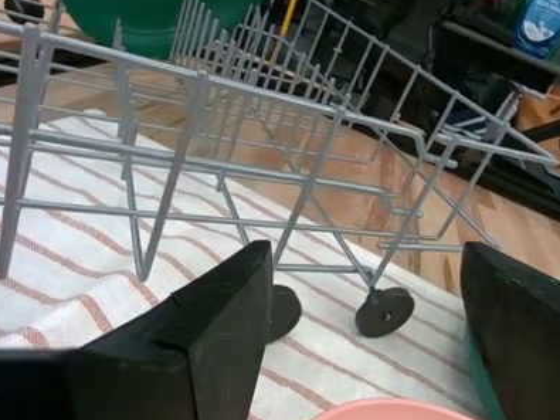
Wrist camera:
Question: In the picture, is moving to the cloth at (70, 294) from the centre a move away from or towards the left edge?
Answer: Towards

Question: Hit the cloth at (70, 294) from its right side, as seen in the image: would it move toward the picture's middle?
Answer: No

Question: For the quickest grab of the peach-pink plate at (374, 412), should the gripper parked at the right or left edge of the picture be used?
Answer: Right

